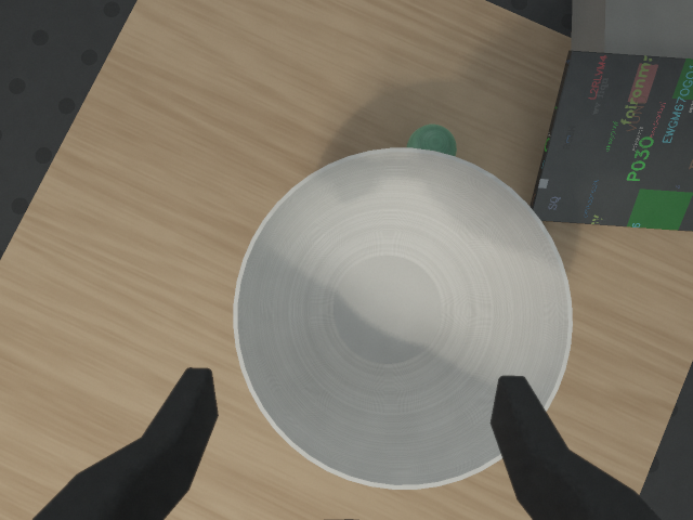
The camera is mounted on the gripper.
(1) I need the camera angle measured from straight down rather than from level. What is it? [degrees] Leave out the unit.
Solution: 5
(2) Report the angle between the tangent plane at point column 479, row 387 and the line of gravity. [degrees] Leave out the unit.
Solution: 34
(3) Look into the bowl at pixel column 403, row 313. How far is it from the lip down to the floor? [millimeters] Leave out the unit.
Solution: 72
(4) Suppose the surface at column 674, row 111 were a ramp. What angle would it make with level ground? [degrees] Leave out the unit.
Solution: 30
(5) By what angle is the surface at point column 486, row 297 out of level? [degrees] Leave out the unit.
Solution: 47
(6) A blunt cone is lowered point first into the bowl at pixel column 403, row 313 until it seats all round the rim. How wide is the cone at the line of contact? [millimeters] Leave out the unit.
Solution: 142
